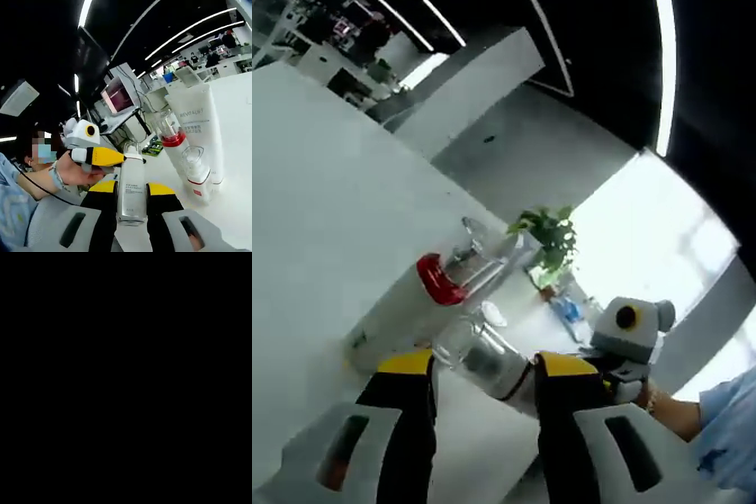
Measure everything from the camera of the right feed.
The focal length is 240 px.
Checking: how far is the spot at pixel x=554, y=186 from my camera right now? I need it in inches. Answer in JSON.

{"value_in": 109.9}

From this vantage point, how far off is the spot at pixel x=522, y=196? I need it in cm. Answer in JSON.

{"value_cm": 291.4}

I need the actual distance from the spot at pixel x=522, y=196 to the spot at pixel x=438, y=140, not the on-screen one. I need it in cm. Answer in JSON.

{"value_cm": 129.3}

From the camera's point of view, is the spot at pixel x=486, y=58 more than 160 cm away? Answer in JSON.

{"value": true}

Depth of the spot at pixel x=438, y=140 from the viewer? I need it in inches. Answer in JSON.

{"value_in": 105.8}

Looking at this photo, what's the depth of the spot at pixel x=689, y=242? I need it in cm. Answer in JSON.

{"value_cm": 204.8}

